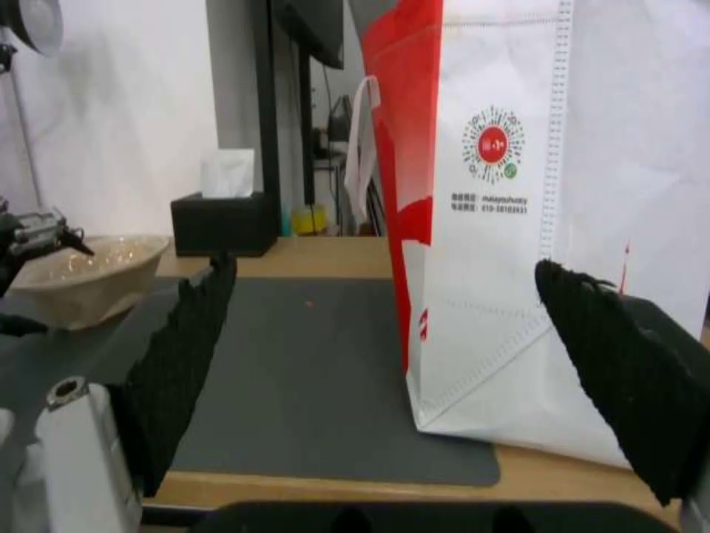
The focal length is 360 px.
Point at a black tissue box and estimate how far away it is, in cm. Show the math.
Pixel: (237, 226)
Opposite edges: (173, 224), (276, 224)
Apparent size = 276 - 173 = 103 px
Physical size ≈ 22.4 cm
Distance from the camera = focal length × physical size / apparent size = 360 × 22.4 / 103 = 78.3 cm
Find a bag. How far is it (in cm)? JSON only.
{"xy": [536, 139], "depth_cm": 27.5}
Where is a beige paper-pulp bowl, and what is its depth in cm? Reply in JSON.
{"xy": [78, 289], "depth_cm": 47.0}
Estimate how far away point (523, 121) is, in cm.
27.7
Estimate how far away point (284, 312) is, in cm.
56.1
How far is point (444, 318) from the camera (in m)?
0.311
